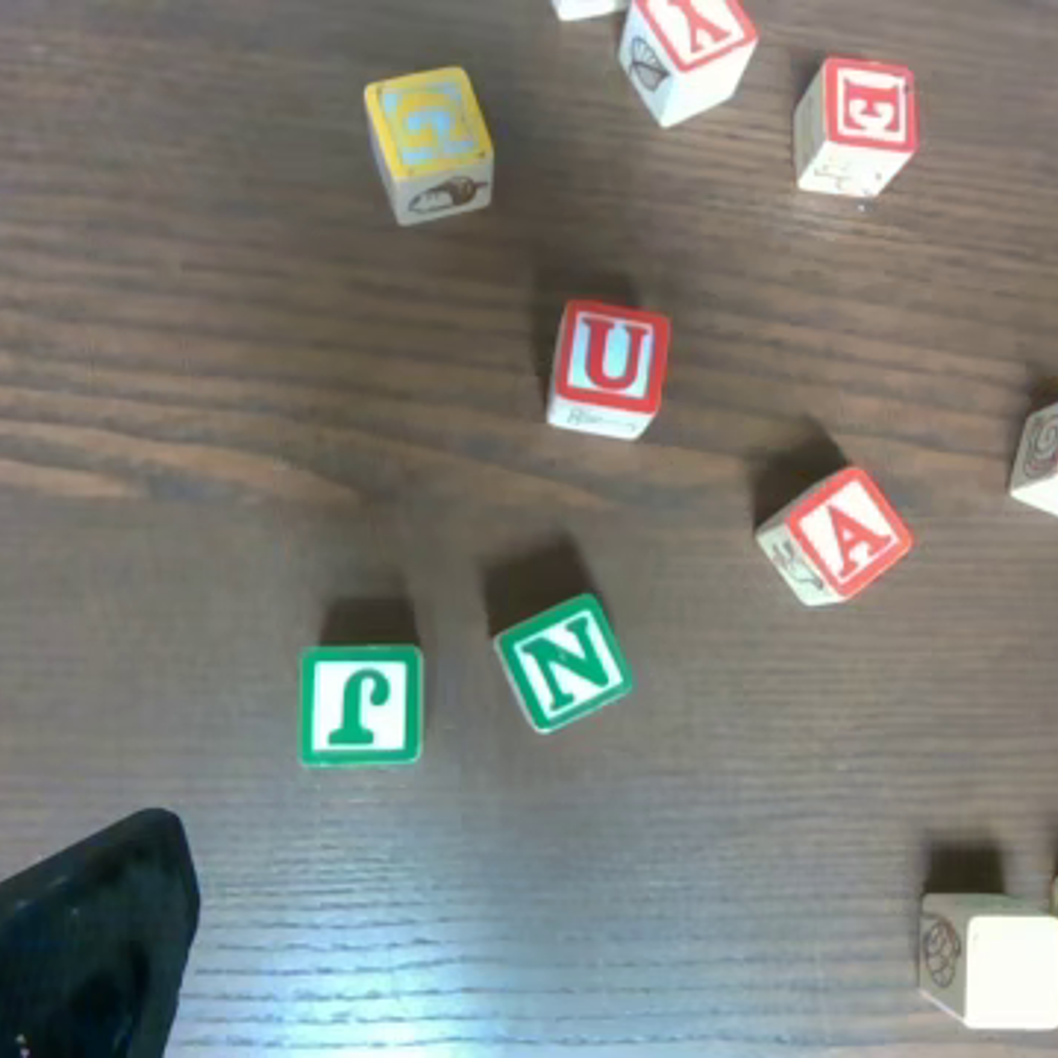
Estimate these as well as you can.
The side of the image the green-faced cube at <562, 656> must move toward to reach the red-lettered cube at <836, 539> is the right.
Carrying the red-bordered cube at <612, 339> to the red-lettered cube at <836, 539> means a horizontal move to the right in the frame.
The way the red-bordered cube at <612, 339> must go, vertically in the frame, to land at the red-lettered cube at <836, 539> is down.
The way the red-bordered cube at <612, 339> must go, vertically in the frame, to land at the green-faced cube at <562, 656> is down.
